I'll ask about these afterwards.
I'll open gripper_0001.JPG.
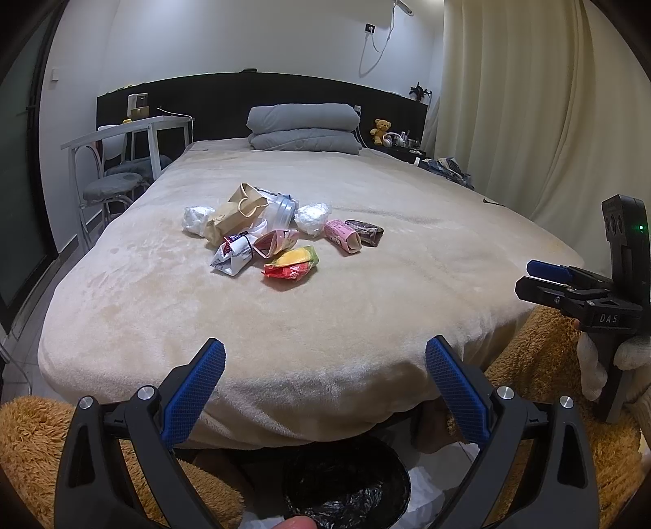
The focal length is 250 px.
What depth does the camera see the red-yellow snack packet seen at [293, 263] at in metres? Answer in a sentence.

The range from the camera to the red-yellow snack packet seen at [293, 263] is 0.293 m.

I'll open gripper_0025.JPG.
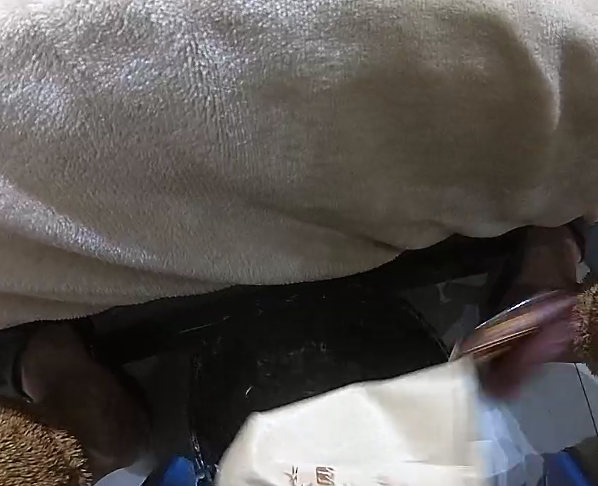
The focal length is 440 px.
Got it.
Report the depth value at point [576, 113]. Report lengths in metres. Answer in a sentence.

Measured from the camera, point [576, 113] is 0.150 m away.

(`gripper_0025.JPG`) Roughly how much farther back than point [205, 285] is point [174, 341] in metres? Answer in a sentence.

Point [174, 341] is more remote from the camera than point [205, 285] by 0.276 m.

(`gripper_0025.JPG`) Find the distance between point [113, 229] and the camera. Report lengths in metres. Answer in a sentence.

Along the camera's viewing axis, point [113, 229] is 0.142 m out.

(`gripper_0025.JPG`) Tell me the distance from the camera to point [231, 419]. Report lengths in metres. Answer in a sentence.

In camera coordinates, point [231, 419] has a depth of 0.428 m.

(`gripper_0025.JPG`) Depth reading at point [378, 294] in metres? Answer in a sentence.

The camera sees point [378, 294] at a depth of 0.429 m.

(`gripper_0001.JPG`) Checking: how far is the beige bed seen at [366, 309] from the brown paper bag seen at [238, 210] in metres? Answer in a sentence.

Measured point to point, the beige bed seen at [366, 309] and the brown paper bag seen at [238, 210] are 0.196 m apart.

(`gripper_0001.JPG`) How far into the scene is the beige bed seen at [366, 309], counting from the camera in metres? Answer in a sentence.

Measured from the camera, the beige bed seen at [366, 309] is 0.280 m away.

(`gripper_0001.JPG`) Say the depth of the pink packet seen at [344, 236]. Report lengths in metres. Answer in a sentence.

The camera depth at the pink packet seen at [344, 236] is 0.364 m.

